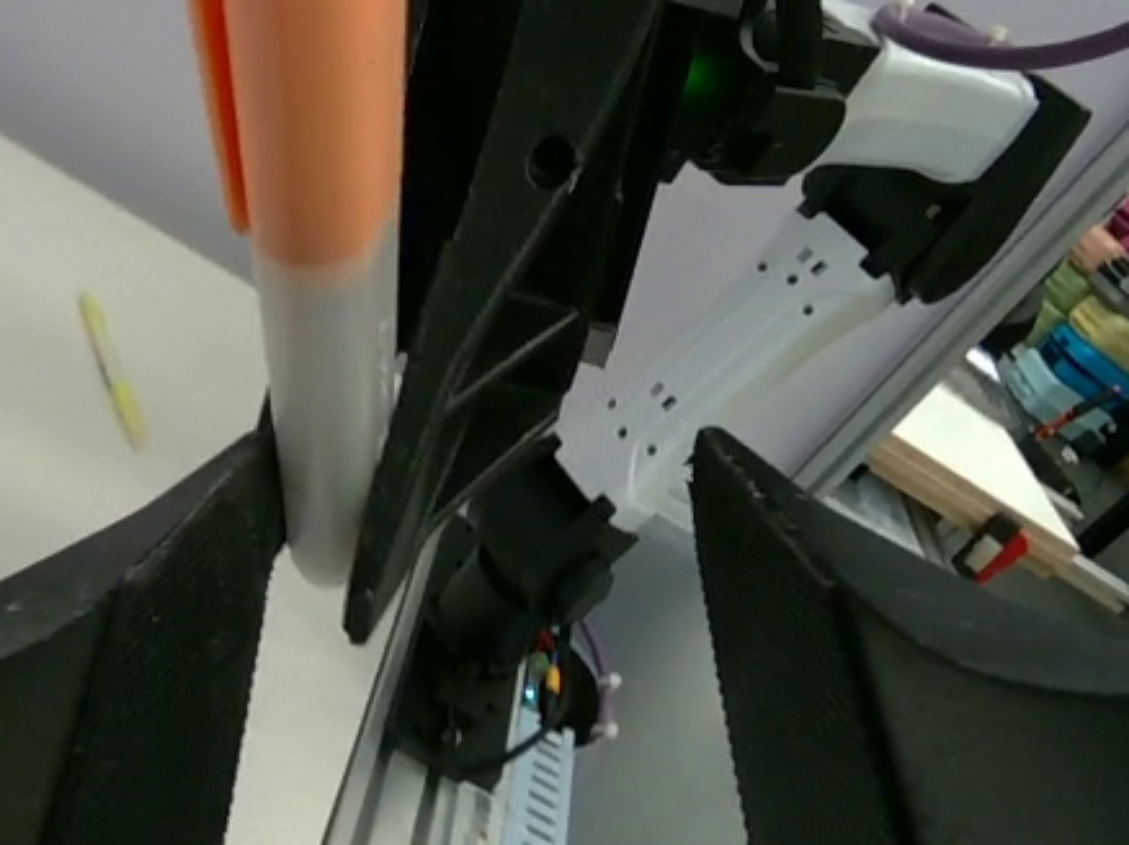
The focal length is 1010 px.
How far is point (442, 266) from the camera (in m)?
0.165
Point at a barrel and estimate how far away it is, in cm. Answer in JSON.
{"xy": [328, 400], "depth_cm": 13.0}
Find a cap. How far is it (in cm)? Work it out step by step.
Position in the image: (310, 14)
Endpoints: (197, 43), (403, 43)
Size in the image = 403 - 197 = 206 px
Physical size ≈ 2.0 cm
Depth = focal length · physical size / size in the image = 1010 · 2.0 / 206 = 9.8 cm
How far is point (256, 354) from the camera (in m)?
0.754
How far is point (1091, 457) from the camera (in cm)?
421.8
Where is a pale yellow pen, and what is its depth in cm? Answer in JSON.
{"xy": [112, 369], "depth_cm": 65.5}
